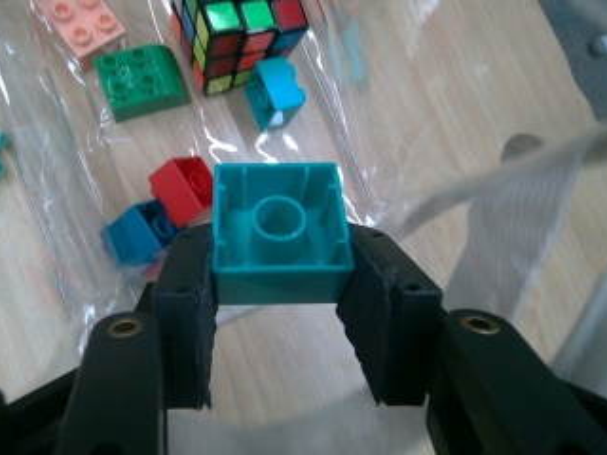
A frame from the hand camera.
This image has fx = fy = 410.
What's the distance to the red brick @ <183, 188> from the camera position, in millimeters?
212 millimeters
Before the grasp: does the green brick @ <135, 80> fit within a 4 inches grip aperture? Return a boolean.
True
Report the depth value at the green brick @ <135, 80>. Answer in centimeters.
23 centimeters
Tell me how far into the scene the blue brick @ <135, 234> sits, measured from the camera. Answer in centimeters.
21 centimeters
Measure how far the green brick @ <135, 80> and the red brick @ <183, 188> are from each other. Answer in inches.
3 inches
